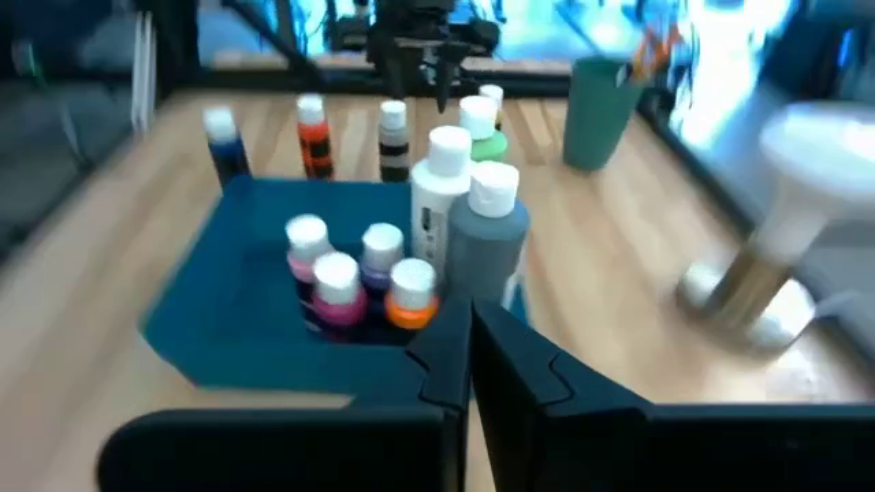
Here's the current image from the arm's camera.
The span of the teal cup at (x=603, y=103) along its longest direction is 5 inches.
